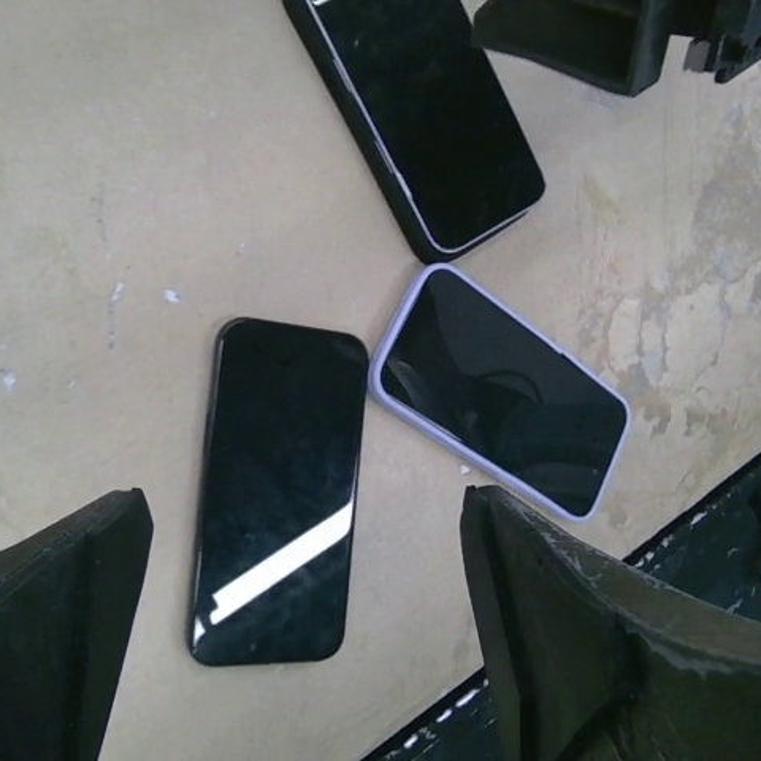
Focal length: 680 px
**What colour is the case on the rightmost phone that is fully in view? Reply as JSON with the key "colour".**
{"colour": "lilac"}

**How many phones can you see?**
You can see three phones.

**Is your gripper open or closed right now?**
It is open.

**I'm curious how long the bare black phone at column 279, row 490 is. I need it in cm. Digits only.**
14.4

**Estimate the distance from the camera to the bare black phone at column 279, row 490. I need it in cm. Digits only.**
29.5

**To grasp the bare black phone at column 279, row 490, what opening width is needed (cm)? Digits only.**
6.9

